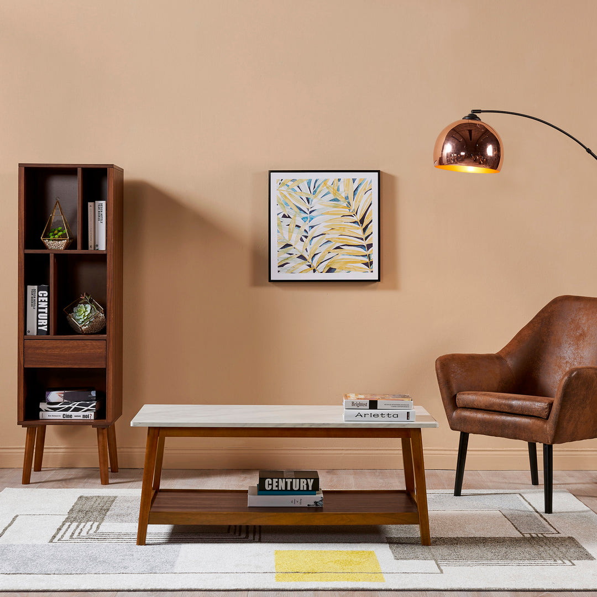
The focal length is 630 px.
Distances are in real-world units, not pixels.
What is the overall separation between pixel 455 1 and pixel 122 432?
3105 mm

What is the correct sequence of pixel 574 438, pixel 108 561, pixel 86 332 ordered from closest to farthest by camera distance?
pixel 108 561, pixel 574 438, pixel 86 332

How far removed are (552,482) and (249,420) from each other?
1556 mm

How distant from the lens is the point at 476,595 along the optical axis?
6.69 ft

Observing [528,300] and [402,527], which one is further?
[528,300]

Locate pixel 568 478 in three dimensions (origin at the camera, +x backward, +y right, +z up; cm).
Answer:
(-342, 146, -98)

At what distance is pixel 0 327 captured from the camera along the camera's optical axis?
11.7 feet

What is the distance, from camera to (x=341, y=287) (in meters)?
3.63

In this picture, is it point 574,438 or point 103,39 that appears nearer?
point 574,438

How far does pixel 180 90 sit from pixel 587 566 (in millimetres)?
3043

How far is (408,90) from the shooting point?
3604mm

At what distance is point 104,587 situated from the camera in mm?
2057

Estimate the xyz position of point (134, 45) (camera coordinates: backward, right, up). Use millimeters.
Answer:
(-3578, -930, 1435)

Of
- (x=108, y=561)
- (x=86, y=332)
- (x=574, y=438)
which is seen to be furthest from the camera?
(x=86, y=332)

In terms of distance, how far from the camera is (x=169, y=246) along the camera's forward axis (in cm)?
360

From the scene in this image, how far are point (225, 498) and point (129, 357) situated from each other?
1.31 m

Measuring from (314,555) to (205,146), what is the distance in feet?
7.52

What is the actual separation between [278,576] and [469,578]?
65 cm

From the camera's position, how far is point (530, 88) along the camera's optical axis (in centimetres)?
360

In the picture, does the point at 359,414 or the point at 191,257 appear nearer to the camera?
the point at 359,414

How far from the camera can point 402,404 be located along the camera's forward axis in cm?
240

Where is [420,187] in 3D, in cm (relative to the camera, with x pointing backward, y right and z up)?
(-361, 70, 64)

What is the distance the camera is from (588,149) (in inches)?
119
